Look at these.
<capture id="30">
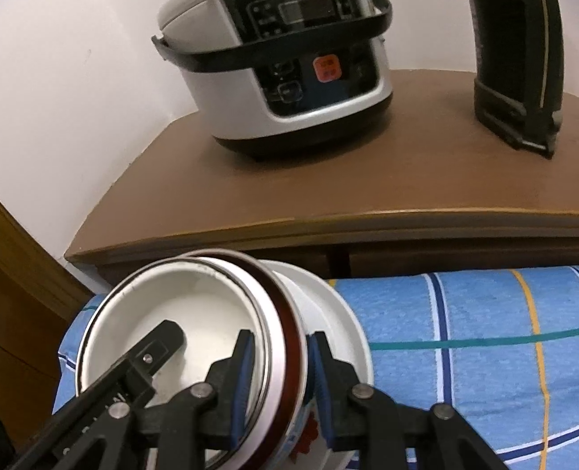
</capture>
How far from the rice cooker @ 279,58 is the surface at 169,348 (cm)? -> 20.4
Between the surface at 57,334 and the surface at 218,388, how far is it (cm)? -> 38.9
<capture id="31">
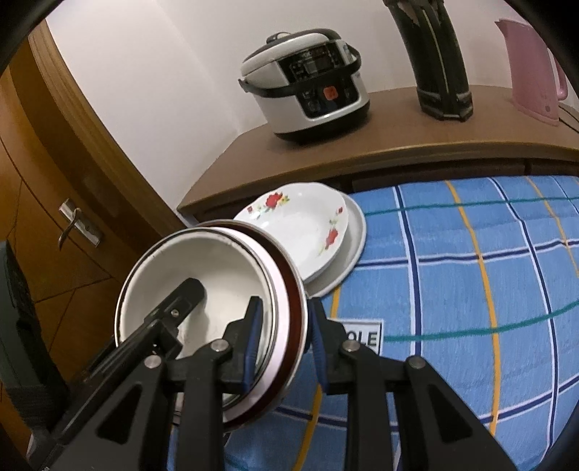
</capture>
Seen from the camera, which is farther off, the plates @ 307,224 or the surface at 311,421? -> plates @ 307,224
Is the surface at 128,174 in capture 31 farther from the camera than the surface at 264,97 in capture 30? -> yes
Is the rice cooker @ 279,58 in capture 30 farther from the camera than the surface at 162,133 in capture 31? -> no
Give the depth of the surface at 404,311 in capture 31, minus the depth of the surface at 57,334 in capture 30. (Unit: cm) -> -10.3
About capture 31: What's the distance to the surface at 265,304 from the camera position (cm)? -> 10.9
